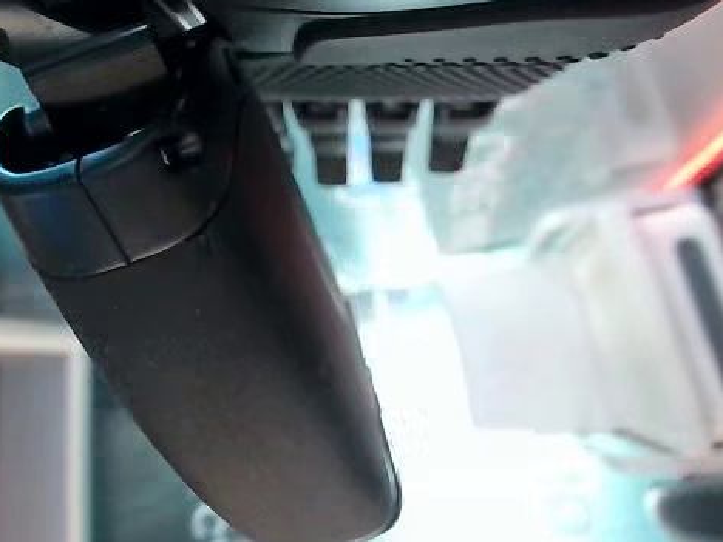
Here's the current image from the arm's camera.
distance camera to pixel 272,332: 8 centimetres
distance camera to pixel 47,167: 6 centimetres
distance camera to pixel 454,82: 8 centimetres
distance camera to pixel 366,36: 6 centimetres
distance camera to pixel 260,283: 7 centimetres
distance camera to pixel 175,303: 7 centimetres
